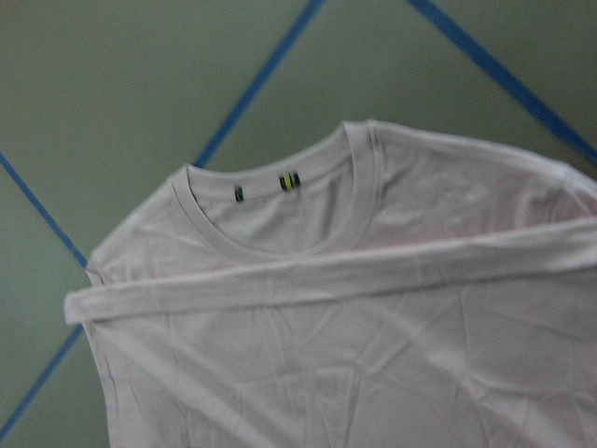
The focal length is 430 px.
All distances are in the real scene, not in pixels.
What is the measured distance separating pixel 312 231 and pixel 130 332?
0.769 ft

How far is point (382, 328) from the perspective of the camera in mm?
342

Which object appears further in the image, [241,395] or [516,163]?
[241,395]

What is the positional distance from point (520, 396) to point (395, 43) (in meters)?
0.27

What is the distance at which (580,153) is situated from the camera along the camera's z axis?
0.28 meters

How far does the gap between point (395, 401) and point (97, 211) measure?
0.34m

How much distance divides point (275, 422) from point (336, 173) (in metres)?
0.23

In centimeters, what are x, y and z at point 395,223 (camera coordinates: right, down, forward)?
(7.3, 0.1, 32.9)

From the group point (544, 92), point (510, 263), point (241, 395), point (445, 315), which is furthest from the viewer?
point (241, 395)

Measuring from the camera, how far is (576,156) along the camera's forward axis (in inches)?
10.96

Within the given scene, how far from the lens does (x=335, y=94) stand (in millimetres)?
336

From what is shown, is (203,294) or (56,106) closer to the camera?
(203,294)

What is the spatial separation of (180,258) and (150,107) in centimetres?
14.5

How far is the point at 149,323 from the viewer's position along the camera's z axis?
43.5 centimetres

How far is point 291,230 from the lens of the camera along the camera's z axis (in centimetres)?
36.4

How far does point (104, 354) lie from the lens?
46.8 centimetres

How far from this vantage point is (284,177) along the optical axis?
0.36 metres

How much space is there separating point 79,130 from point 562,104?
0.43m

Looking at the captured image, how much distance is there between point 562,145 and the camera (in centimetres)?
28.1

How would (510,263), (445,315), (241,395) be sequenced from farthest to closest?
(241,395), (445,315), (510,263)

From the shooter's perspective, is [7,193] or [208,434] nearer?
[208,434]

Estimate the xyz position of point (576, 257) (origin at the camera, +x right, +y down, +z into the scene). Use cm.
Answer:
(18.3, 2.3, 28.4)

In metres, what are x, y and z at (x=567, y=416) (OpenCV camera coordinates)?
(0.187, 0.136, 0.300)
